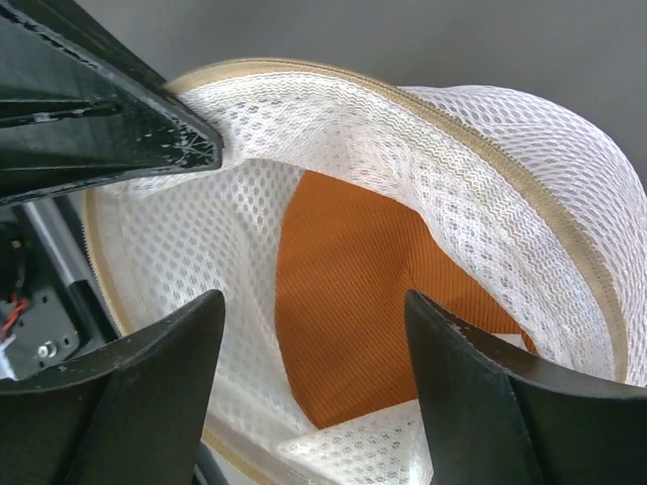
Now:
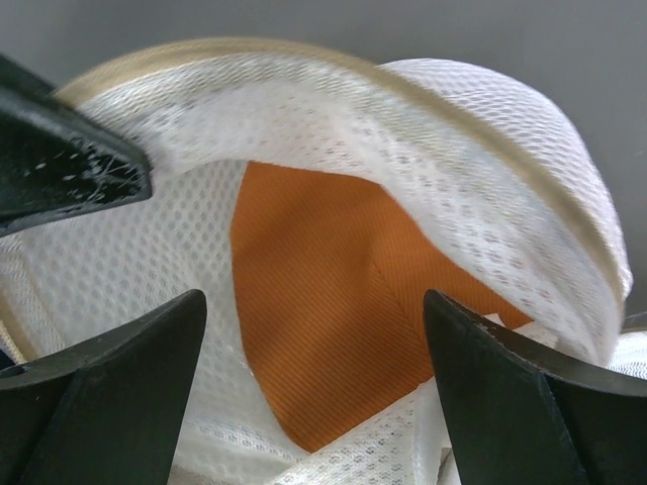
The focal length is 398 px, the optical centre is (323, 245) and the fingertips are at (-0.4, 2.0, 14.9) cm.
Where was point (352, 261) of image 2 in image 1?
[387, 263]
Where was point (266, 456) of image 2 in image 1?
[279, 421]
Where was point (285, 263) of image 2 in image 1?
[325, 252]
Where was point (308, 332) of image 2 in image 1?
[335, 317]
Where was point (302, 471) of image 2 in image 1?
[306, 444]
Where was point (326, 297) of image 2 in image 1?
[356, 289]
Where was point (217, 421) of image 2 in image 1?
[244, 377]
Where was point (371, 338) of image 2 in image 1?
[393, 336]
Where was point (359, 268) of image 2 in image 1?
[393, 270]
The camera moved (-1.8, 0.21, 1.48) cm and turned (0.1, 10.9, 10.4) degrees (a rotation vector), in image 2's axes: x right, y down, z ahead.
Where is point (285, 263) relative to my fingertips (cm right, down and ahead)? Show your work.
Same point in image 1: (325, 252)
Lens distortion: small
Corrected for the turn = (325, 252) rotated by (-0.1, -10.9, -10.4) degrees = (250, 259)
Parallax in x = 250 - 285 = -35 px
Pixels from centre = 250 - 323 = -73 px
Depth = (focal length * move right - pixels from centre * move ahead) / parallax = (398 * (-1.8) - (-73) * 1.48) / (-35) = (-716.4 - (-108.04)) / (-35) = -608.36 / (-35) = 17.4 cm
Right of the camera = (x - centre x) * depth / focal length = (285 - 323) * 17.4 / 398 = -1.7 cm
Down from the camera = (y - centre y) * depth / focal length = (263 - 245) * 17.4 / 398 = 0.8 cm
Offset = (right, down, depth) - fingertips = (-1.7, 0.8, 17.4) - (-0.4, 2.0, 14.9) = (-1.3, -1.2, 2.5) cm
Would the fingertips close on that exact spot? no
